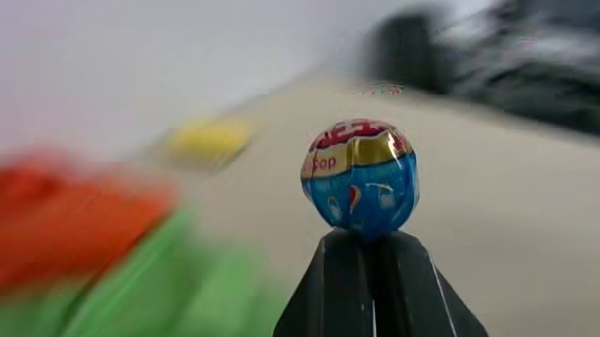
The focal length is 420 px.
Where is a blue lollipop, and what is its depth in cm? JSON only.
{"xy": [361, 178], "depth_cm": 8.5}
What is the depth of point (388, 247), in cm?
8.2
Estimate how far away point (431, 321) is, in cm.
6.5
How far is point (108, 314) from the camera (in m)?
0.351
